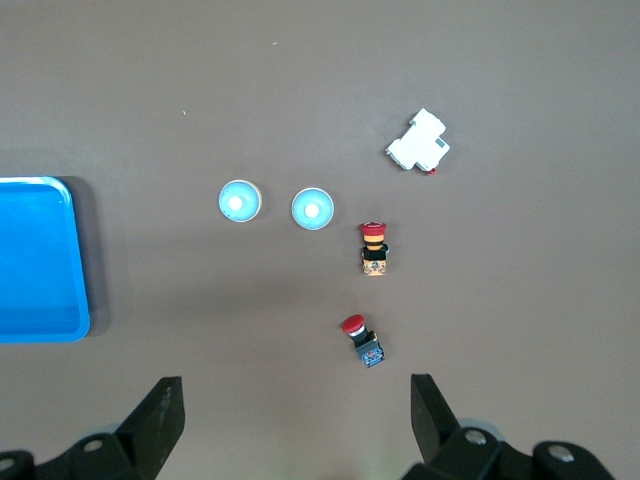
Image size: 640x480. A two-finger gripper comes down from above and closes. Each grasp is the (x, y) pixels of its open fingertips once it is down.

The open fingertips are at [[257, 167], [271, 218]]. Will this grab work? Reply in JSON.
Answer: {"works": false, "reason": "slips"}

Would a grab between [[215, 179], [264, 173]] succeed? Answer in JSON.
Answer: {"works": false, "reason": "slips"}

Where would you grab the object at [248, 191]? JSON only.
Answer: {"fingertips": [[232, 175], [250, 225]]}

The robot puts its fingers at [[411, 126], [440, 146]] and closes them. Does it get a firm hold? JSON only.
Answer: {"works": false, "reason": "too_narrow"}

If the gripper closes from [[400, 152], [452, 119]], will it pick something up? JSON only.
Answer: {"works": false, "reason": "finger_hits_object"}

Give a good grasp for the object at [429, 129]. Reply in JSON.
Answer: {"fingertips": [[399, 125], [445, 161]]}

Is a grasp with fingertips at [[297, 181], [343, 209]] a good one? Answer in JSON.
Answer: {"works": false, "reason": "slips"}

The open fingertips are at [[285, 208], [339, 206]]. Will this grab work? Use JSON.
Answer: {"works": true}

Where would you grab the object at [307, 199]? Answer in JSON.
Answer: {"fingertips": [[289, 194], [335, 222]]}

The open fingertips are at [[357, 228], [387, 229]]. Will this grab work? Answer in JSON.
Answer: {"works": true}

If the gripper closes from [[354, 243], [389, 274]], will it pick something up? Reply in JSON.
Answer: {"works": true}

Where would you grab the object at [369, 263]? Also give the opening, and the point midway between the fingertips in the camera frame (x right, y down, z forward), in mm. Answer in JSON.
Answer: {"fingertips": [[356, 248], [393, 246]], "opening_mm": 57, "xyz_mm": [80, 9, 595]}

